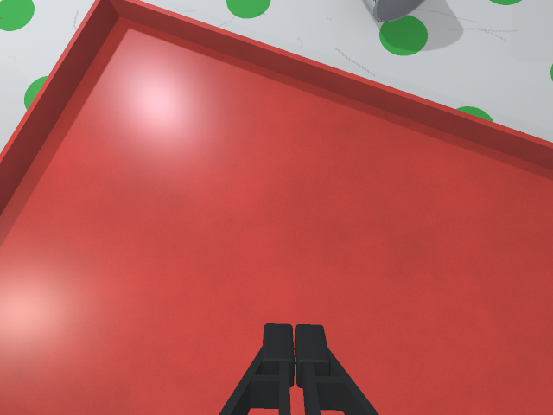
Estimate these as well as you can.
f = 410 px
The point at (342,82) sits 183 mm from the camera.
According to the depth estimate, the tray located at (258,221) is 181 mm from the camera.
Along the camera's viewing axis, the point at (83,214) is 188 mm out.
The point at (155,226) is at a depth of 184 mm.
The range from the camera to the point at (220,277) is 176 mm.
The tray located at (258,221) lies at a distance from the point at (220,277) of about 29 mm.
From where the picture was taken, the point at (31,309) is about 179 mm away.
